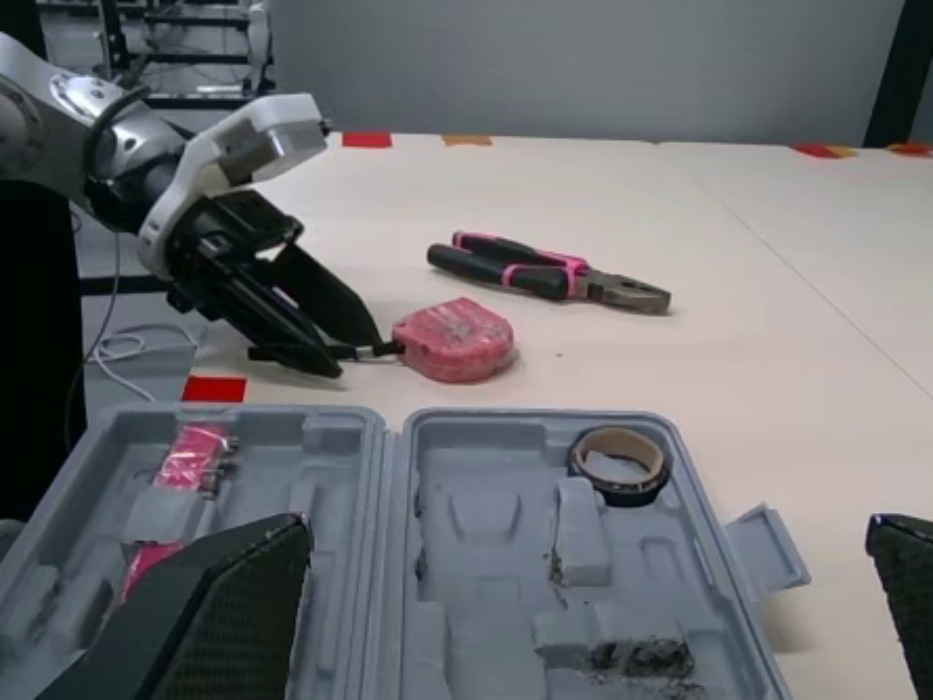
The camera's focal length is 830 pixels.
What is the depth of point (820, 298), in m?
0.532
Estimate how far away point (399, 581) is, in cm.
28.7
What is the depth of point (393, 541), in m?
0.304
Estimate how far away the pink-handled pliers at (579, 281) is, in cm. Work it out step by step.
Real size ≈ 15.3 cm
Edge pixels: (432, 245), (668, 303)
Size in pixels = √((668 - 432)² + (303 - 245)²) = 243 px
Distance = focal length × real size / size in pixels = 830 × 15.3 / 243 = 52.3 cm
